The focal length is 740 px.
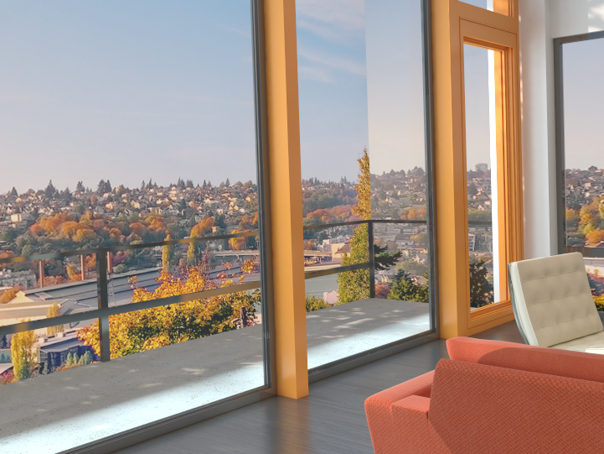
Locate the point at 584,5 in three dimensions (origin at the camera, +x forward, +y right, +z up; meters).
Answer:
(6.59, 2.53, 1.99)

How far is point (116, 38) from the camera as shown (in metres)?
3.81

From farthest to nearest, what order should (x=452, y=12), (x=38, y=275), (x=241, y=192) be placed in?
1. (x=452, y=12)
2. (x=241, y=192)
3. (x=38, y=275)

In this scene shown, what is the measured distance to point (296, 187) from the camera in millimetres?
4571

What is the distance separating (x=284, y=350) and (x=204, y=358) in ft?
1.86

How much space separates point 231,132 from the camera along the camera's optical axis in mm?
4421

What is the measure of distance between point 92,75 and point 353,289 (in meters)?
2.47

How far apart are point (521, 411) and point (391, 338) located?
3.67 meters

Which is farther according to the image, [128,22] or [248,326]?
[248,326]

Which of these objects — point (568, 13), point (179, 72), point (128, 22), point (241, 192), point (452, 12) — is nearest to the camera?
point (128, 22)

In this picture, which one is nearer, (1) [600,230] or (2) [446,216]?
(2) [446,216]

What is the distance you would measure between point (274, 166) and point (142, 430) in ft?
5.62

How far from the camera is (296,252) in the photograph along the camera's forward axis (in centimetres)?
458

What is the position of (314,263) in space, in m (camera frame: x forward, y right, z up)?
(5.01, 0.08, -0.24)

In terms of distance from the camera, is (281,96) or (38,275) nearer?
(38,275)

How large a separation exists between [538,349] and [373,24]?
151 inches

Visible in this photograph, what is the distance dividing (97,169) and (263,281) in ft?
4.41

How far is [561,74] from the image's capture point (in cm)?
685

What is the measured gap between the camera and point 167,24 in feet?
13.3

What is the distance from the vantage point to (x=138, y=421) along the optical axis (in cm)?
396

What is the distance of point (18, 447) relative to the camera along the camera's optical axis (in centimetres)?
347

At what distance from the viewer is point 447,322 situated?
611cm

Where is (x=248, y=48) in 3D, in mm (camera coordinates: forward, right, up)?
(4511, -327, 1090)
